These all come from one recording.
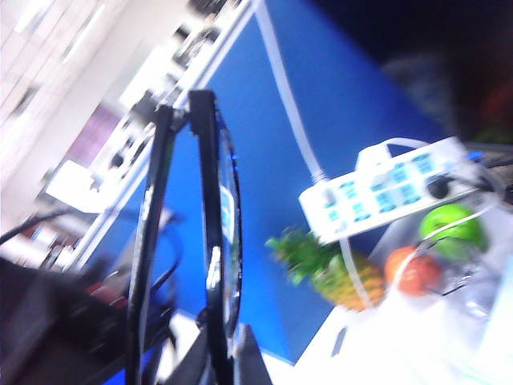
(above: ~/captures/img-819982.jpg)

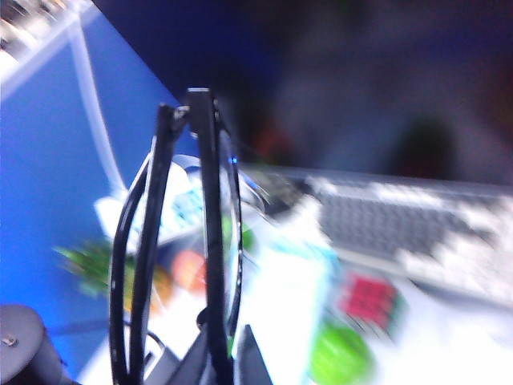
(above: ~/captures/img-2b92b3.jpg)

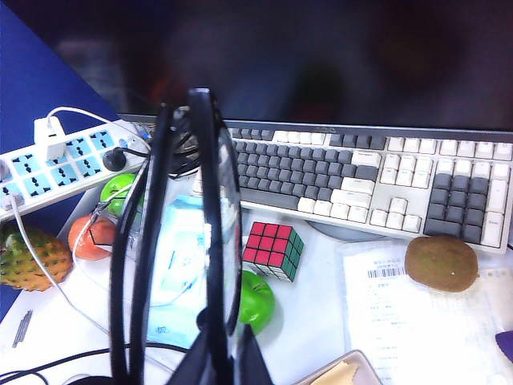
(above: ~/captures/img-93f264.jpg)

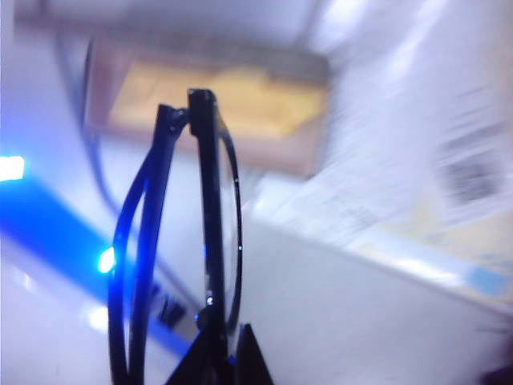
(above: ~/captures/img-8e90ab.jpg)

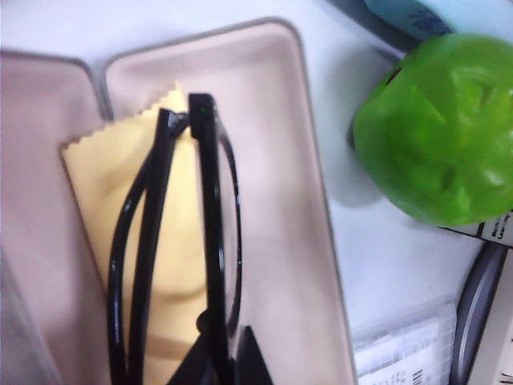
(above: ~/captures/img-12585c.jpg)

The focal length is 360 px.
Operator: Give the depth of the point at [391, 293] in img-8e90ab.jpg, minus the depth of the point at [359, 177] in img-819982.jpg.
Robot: -37 cm.
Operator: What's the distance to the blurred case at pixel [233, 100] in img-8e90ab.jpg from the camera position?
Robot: 24 cm.
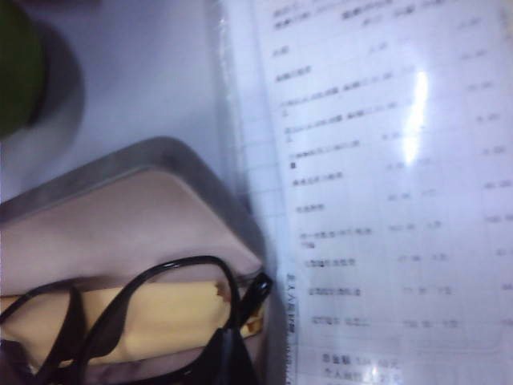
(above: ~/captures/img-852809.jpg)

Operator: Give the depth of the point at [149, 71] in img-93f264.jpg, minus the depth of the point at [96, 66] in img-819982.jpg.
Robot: -436 cm.
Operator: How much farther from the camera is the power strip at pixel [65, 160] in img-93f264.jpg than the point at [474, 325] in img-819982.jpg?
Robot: 14 cm.
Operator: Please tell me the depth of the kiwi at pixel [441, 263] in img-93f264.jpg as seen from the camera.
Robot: 38 cm.
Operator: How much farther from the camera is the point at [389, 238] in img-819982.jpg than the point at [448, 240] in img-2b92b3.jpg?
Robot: 24 cm.
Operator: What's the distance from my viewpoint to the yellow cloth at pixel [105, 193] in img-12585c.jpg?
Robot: 12 cm.
